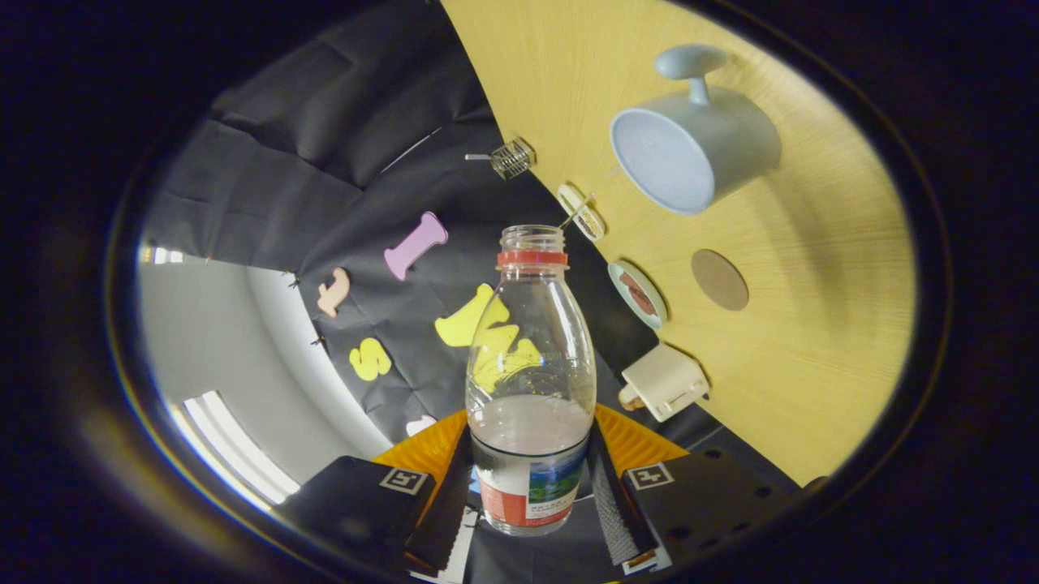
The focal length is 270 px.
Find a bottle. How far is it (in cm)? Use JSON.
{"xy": [532, 358], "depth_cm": 9.7}
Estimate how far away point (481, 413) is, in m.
0.100
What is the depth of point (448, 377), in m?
0.964
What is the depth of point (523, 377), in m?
0.096
